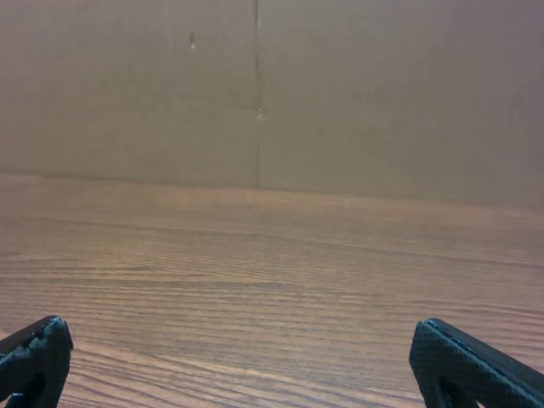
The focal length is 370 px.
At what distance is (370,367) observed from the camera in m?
0.314

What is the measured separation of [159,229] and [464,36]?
489mm

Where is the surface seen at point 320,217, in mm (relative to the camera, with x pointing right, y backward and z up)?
(70, -555, -19)

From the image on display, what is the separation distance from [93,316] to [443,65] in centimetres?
54.2

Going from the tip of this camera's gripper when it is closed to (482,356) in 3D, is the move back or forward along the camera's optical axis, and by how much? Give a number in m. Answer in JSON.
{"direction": "back", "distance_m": 0.020}

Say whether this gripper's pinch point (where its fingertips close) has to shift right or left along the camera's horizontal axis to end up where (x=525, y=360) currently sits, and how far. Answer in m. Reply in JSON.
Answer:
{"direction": "right", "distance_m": 0.221}

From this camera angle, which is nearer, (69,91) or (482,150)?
(482,150)

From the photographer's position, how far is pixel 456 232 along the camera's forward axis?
20.49 inches

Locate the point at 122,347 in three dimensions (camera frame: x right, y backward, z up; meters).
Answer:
(-0.135, -0.321, -0.130)

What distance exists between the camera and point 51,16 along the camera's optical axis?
1.839 ft

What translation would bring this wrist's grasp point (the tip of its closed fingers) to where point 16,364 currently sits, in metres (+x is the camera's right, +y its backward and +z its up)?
(-0.043, 0.025, 0.002)

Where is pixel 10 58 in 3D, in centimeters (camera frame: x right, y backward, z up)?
(-45.8, -60.1, 25.6)

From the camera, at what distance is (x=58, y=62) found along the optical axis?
0.594 meters

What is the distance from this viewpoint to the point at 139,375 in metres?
0.295

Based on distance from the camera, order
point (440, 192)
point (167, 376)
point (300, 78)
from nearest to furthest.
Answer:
point (167, 376)
point (300, 78)
point (440, 192)

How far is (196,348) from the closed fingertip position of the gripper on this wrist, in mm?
255

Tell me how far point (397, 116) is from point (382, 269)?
0.247 m

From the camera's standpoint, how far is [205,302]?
38.0 cm

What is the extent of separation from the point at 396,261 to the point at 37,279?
0.424 metres

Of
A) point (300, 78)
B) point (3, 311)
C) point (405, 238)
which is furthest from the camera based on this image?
point (300, 78)

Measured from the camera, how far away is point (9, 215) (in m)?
0.539

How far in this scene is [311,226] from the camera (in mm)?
533

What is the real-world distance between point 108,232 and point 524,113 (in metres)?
0.605

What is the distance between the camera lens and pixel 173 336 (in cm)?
33.6

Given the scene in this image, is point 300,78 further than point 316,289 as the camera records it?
Yes

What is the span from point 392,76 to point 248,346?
1.382 feet

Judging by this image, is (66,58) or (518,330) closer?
(518,330)
